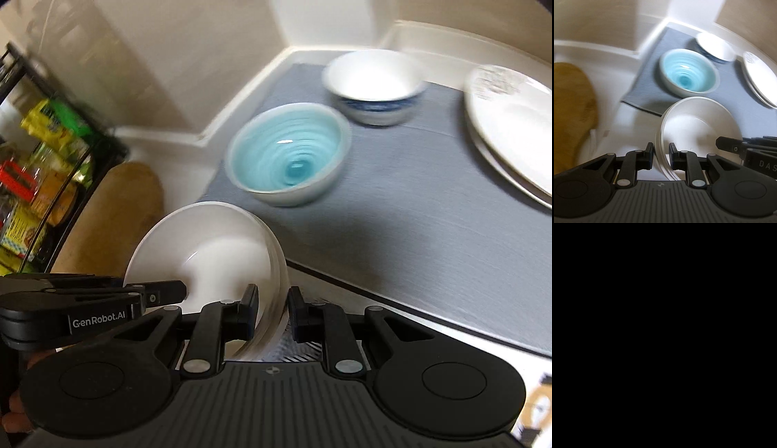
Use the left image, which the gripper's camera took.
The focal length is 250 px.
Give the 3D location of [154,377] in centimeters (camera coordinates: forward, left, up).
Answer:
(4.9, 2.8, -3.4)

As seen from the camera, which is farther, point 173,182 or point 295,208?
point 173,182

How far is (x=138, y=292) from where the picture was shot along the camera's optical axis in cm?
14.6

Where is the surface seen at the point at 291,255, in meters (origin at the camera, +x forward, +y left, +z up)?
(0.250, -0.016, -0.023)

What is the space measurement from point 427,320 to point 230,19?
40.1 cm

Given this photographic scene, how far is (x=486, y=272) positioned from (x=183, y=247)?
25.3 centimetres

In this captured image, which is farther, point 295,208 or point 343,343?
point 295,208

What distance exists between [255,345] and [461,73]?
0.466m

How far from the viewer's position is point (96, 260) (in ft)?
1.133

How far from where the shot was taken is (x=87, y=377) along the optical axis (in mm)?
43

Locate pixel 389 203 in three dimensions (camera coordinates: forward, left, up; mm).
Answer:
(234, -112, 26)

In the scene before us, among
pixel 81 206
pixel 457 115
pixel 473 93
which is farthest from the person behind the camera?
pixel 81 206

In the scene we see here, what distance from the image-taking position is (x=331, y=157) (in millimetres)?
263

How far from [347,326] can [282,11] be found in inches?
16.50

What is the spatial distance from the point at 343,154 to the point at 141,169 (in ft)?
1.171

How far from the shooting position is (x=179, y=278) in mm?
184

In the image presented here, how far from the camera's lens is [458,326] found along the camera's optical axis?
0.163 m

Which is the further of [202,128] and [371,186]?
[202,128]

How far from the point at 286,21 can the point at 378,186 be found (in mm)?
296

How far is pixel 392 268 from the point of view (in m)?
0.208

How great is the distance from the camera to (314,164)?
0.275 m

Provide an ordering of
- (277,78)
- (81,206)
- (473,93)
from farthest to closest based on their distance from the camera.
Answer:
1. (81,206)
2. (277,78)
3. (473,93)

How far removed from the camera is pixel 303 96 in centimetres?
33.3
